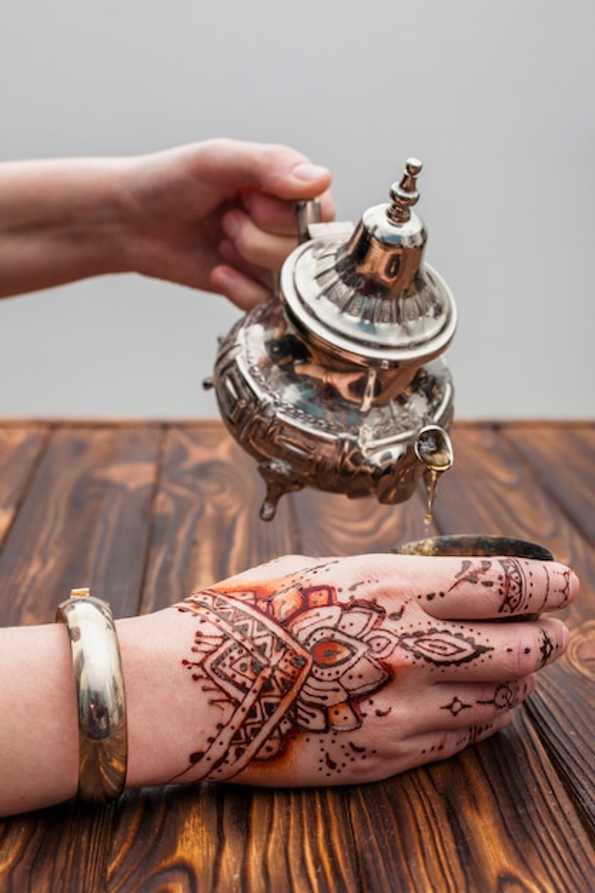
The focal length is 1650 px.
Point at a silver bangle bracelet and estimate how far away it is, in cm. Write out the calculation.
Pixel: (96, 698)
Edge pixels: (87, 589), (107, 800)
Size in the image = √((107 - 87)² + (800 - 589)²) = 212 px
True size ≈ 7.8 cm
Distance = focal length × true size / size in the image = 1650 × 7.8 / 212 = 60.7 cm
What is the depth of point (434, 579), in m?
0.642
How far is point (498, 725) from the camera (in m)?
0.665
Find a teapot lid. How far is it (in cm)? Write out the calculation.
Pixel: (371, 286)
Edge pixels: (368, 365), (410, 159)
Size in the image = √((410 - 368)² + (365 - 159)²) = 210 px
True size ≈ 8.5 cm
Distance = focal length × true size / size in the image = 1650 × 8.5 / 210 = 66.8 cm
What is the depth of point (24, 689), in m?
0.611
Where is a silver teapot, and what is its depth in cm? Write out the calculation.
Pixel: (347, 361)
Edge pixels: (270, 518), (410, 159)
Size in the image = √((410 - 270)² + (518 - 159)²) = 385 px
True size ≈ 15.8 cm
Distance = focal length × true size / size in the image = 1650 × 15.8 / 385 = 67.7 cm
